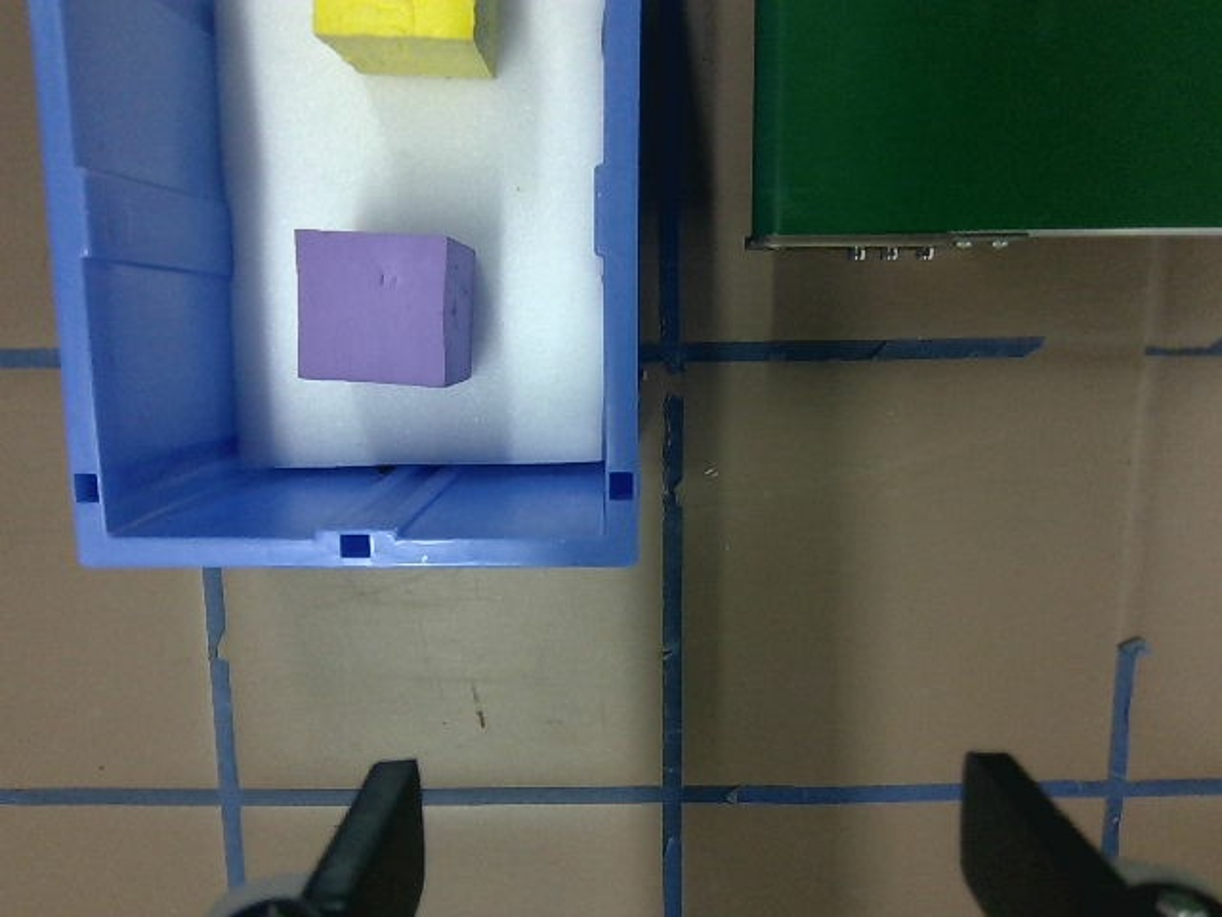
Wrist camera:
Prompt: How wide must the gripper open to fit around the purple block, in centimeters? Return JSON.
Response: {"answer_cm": 7.1}

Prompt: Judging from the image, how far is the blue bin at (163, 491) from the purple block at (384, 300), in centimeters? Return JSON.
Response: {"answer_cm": 12.0}

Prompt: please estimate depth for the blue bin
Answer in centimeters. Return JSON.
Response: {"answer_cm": 36.0}

